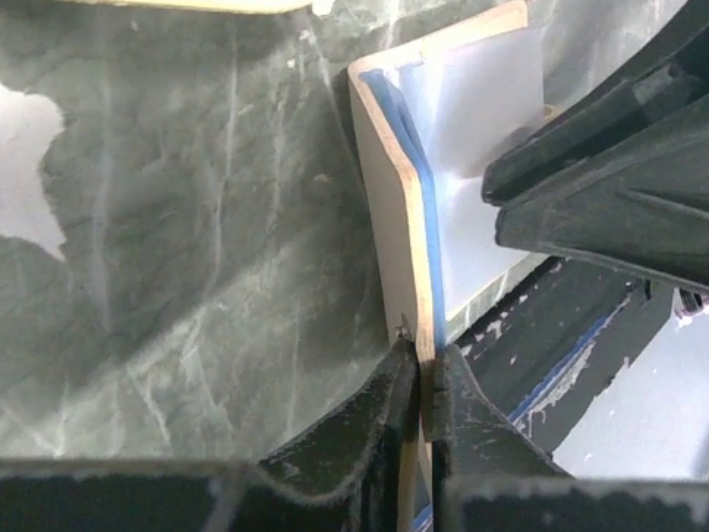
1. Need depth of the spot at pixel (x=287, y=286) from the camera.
18.8 cm.
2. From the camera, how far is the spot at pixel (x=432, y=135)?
20.3 cm.
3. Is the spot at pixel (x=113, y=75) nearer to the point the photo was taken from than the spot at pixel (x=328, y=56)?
Yes.
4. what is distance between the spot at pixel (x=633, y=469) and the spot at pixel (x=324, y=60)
42.3 cm.
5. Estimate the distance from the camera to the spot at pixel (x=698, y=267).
17.5 cm.
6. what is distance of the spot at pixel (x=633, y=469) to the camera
46.2 cm.
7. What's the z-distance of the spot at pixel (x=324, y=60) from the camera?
17.5 cm.
